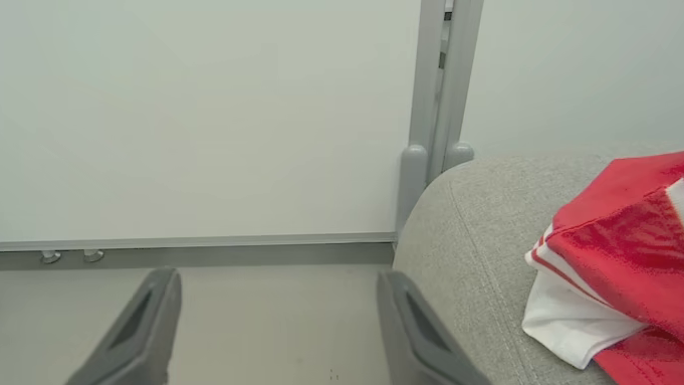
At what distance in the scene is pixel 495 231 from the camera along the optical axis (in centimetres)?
39.6

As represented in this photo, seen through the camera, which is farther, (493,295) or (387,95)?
(387,95)

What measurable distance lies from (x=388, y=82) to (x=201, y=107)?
0.896 ft

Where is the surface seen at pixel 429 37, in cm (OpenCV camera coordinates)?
(11.5, -20.6, 71.4)

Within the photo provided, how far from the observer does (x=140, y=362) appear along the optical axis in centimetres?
7.6

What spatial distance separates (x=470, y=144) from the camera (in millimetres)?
788

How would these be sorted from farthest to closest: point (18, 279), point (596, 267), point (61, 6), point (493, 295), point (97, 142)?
point (18, 279), point (97, 142), point (61, 6), point (493, 295), point (596, 267)

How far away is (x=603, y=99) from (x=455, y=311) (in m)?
0.54

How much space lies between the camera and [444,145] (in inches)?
30.88

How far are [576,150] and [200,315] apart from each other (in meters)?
0.57

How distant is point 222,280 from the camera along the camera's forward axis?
33.39 inches

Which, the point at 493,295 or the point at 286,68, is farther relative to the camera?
the point at 286,68

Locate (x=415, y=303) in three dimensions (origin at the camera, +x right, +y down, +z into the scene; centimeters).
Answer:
(1.4, 2.2, 9.9)

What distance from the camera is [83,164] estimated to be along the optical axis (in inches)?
29.63

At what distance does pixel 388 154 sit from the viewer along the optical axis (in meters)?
0.79

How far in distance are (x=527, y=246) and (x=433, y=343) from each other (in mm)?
301

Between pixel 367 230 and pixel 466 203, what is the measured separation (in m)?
0.41

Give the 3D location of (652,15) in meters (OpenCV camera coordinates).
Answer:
(0.396, -0.225, 0.717)

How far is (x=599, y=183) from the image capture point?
34.6 centimetres

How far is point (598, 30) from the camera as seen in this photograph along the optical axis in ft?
2.37

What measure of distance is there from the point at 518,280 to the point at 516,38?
47.3 cm

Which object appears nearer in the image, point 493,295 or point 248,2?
point 493,295

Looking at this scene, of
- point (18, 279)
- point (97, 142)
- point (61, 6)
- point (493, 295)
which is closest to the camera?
point (493, 295)
